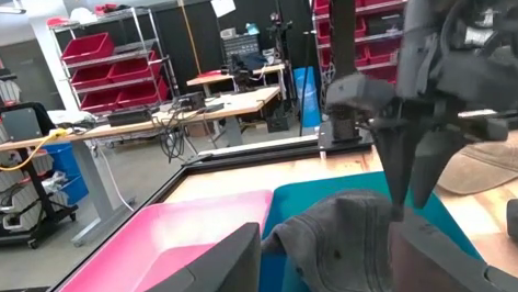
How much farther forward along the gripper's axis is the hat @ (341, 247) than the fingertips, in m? 0.22 m
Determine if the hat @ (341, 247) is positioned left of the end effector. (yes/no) No
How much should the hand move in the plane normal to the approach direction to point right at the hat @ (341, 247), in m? 0.04 m to the right; 0.13 m down
